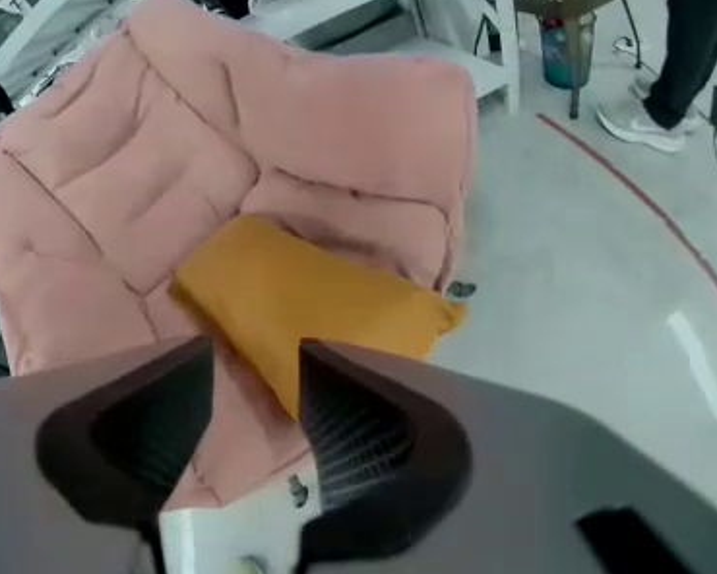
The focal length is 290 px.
Which would the camera see as farther away: the seat at 198,146 or the spot at pixel 43,359? (Use 'null' if it's out of view.)
The seat at 198,146 is further away.
Estimate depth: the spot at pixel 155,90.
Roughly 0.387 m.
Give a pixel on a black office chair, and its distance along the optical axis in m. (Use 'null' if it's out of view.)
null
What's the depth to the spot at pixel 247,338?
Depth: 0.304 m.
